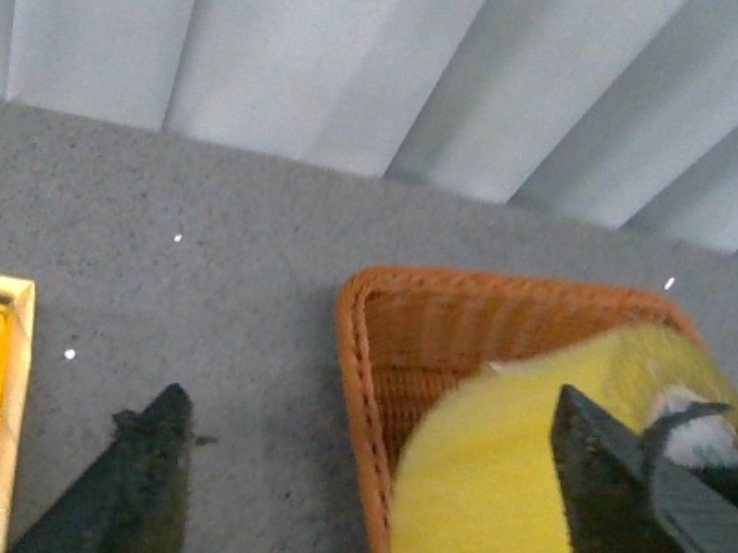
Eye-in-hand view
Q: what is distance of the spot at (304, 425) to the camera
A: 41.1cm
Q: Give me the depth of the spot at (39, 420).
A: 34.6cm
Q: How far is the spot at (310, 46) from the spot at (312, 61)?
A: 1.1cm
Q: Checking: how far is the spot at (310, 46) from my camera right now?
A: 44.3cm
Q: Estimate the camera's range to the spot at (202, 498).
A: 36.3cm
